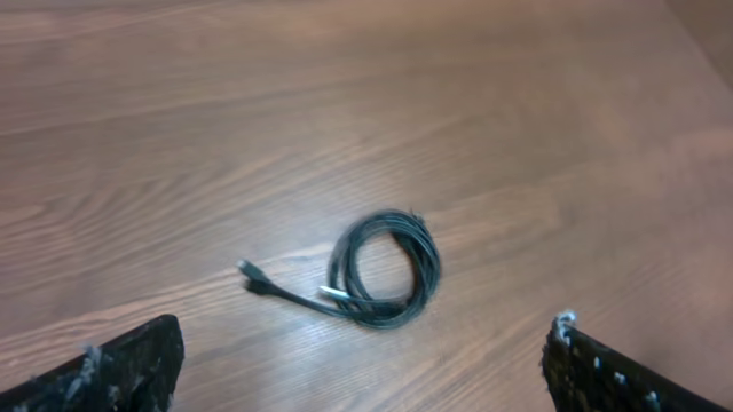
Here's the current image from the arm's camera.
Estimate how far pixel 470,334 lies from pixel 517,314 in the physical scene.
Approximately 70 mm
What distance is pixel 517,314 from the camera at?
Approximately 455 mm
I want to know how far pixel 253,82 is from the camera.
Approximately 481 mm
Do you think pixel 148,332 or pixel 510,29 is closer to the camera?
Pixel 148,332
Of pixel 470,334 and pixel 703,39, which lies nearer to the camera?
Pixel 470,334
